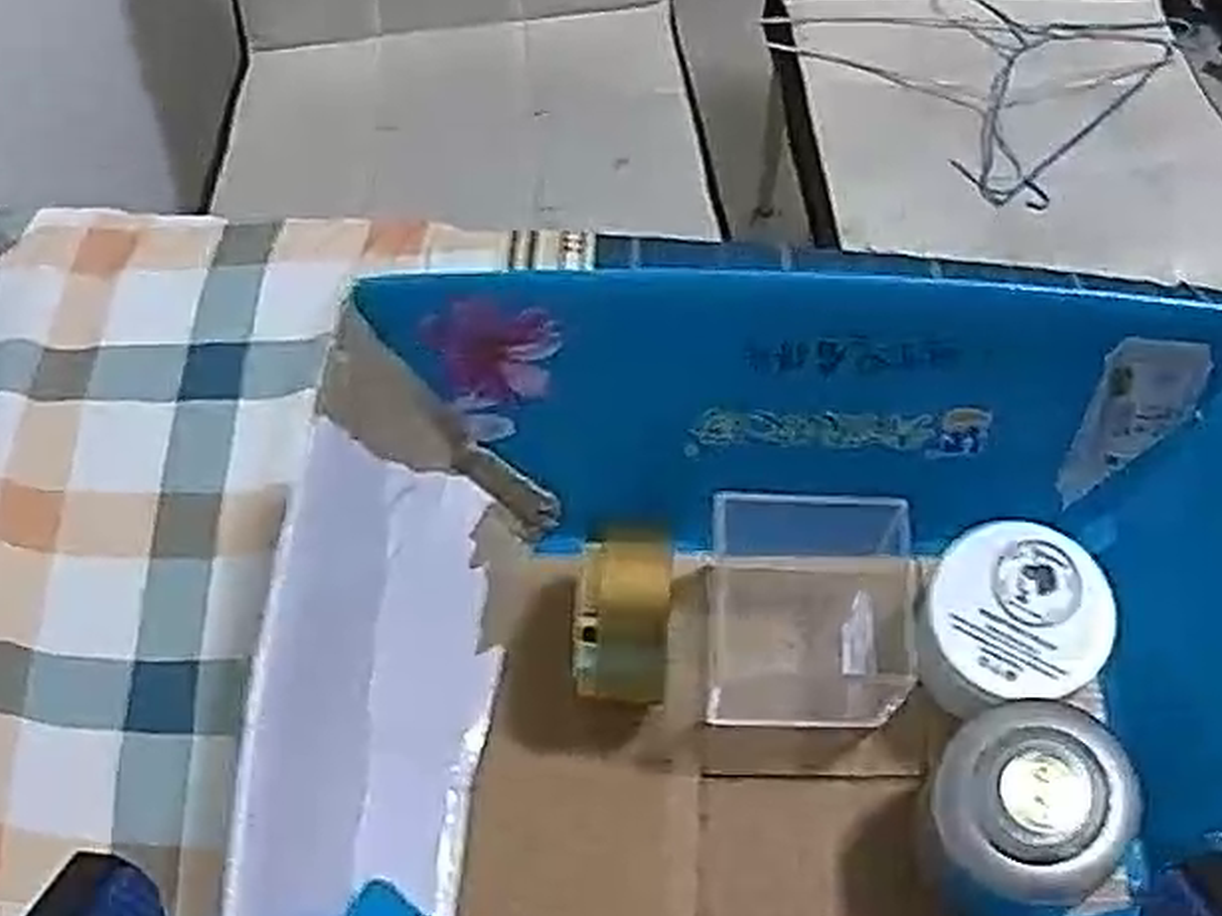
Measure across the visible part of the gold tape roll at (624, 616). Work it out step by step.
True size ≈ 5.5 cm
Opposite edges: (613, 703), (631, 535)
Apparent size = √((631 − 613)² + (703 − 535)²) = 169 px
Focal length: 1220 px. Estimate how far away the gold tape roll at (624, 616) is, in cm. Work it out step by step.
Depth = focal length × true size ÷ apparent size = 1220 × 5.5 ÷ 169 = 39.7 cm
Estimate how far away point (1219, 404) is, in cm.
40.1
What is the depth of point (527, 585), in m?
0.447
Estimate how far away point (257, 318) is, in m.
0.514
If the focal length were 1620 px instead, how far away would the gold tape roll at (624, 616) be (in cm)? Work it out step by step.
Depth = focal length × true size ÷ apparent size = 1620 × 5.5 ÷ 169 = 52.7 cm
